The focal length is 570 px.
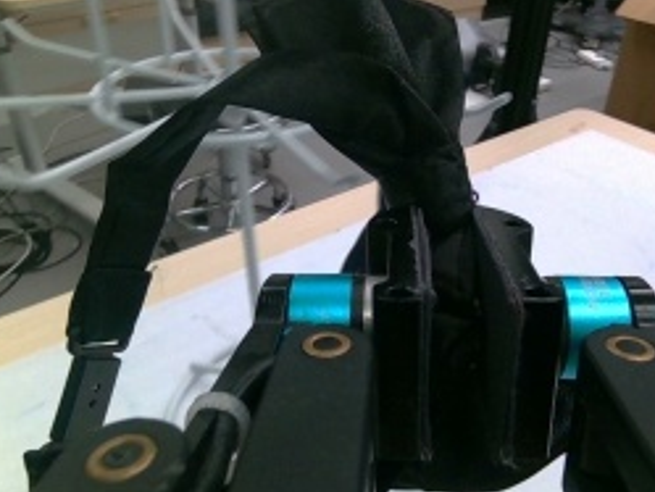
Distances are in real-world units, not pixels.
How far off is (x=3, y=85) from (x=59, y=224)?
15.58 inches

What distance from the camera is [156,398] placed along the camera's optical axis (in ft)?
1.179

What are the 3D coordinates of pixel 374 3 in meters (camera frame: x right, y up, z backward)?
(0.008, 0.041, -0.095)

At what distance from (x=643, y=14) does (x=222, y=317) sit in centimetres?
212.3

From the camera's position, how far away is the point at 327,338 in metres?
0.071

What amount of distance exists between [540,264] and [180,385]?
294 millimetres

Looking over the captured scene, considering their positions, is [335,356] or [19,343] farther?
[19,343]

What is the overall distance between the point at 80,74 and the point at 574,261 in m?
1.660

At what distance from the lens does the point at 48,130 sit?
2.136 metres

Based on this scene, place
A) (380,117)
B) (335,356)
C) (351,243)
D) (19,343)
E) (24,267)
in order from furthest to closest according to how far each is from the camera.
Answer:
(24,267) → (351,243) → (19,343) → (380,117) → (335,356)

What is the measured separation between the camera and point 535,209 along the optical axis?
532 mm

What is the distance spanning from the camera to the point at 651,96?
206.6 cm

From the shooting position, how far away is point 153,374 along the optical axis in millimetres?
375

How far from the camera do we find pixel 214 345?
1.292 ft

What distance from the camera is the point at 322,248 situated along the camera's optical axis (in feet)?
1.587

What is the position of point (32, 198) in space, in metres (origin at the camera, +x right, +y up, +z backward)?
(-0.854, 0.140, -1.765)

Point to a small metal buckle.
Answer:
(93,380)

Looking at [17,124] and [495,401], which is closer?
[495,401]
